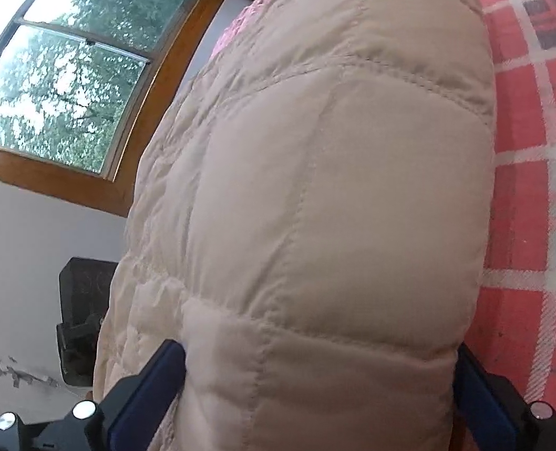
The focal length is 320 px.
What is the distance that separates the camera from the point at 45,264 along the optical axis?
1116 millimetres

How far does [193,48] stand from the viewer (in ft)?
4.58

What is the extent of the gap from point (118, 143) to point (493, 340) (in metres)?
1.51

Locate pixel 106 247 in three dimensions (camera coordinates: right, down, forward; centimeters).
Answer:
(-74.9, 7.6, 125.8)

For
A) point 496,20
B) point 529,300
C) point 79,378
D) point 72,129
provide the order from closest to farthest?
point 529,300 < point 496,20 < point 79,378 < point 72,129

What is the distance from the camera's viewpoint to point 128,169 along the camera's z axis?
1278 millimetres

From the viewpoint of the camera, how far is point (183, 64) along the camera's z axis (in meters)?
1.38

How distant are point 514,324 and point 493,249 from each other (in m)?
0.03

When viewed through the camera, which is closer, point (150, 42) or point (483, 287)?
point (483, 287)

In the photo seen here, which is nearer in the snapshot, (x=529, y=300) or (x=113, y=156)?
(x=529, y=300)

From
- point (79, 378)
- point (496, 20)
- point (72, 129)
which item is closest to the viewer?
point (496, 20)

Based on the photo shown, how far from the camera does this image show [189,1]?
1.42m

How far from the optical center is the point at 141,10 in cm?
134.5

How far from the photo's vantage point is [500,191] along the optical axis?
103 mm

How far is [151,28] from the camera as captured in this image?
1375 mm

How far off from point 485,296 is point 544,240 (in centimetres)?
3.1

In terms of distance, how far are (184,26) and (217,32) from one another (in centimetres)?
17.9

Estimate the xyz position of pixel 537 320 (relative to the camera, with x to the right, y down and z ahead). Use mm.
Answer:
(87, 30, 78)

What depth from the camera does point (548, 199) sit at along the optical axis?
0.279ft

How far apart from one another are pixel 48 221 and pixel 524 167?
1510 mm

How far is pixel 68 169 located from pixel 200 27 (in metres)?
0.94

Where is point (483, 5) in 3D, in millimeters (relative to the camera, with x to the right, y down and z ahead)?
(110, -131, 123)

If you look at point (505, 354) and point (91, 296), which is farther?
point (91, 296)
